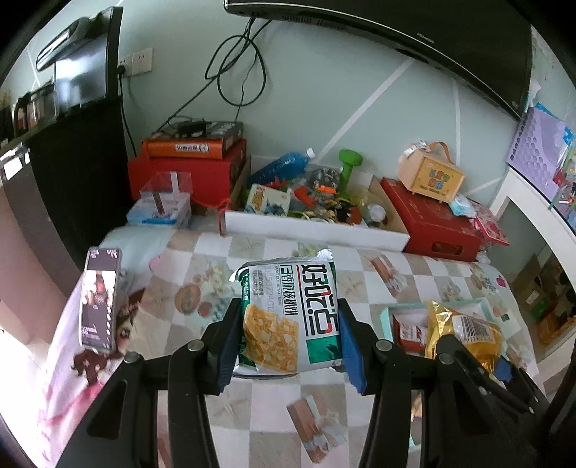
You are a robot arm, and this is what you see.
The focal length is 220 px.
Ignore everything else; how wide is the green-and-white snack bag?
approximately 4.5cm
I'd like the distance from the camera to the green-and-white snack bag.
approximately 9.8cm
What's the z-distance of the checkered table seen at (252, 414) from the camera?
approximately 21.2cm
